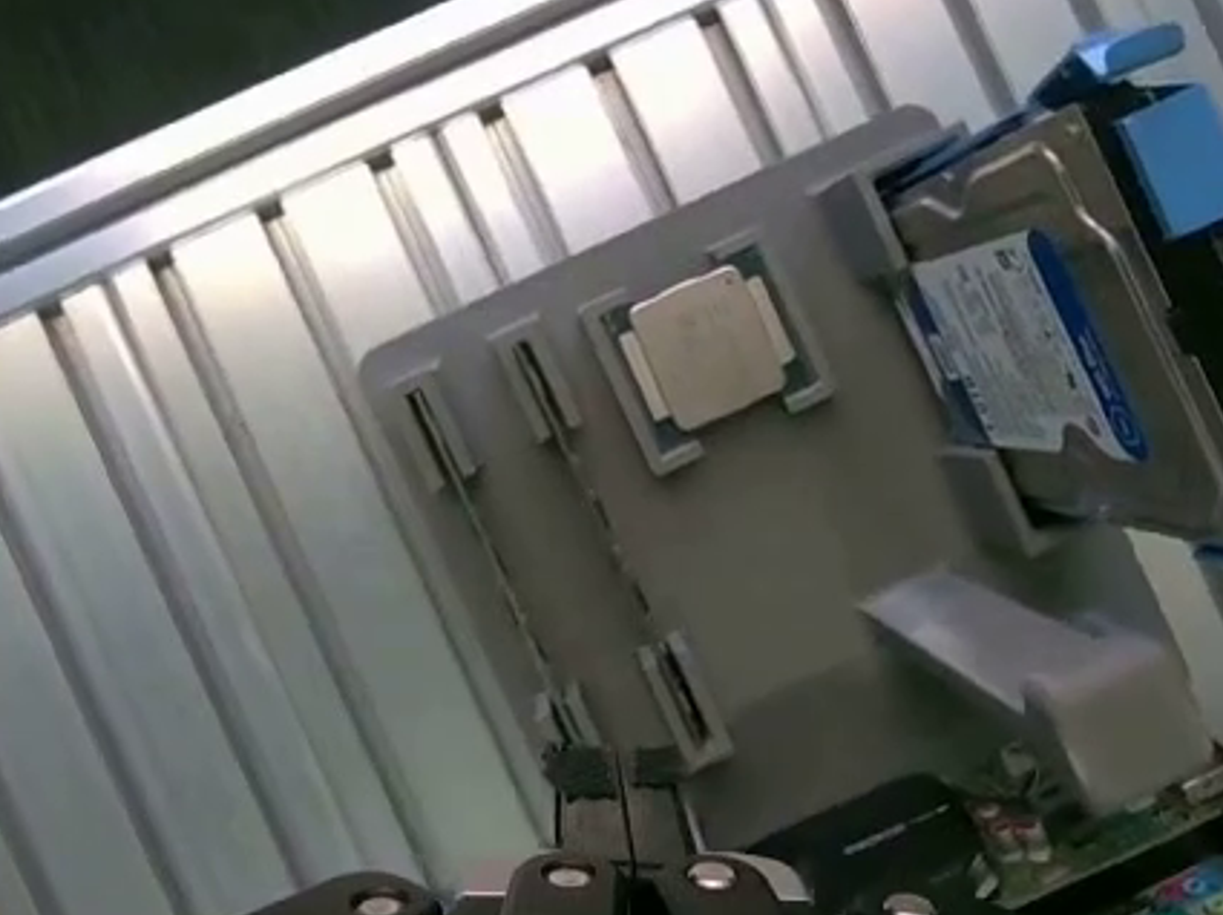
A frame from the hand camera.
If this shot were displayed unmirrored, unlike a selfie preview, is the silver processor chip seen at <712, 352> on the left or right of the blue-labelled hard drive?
left
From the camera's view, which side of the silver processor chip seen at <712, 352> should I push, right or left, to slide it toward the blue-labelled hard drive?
left
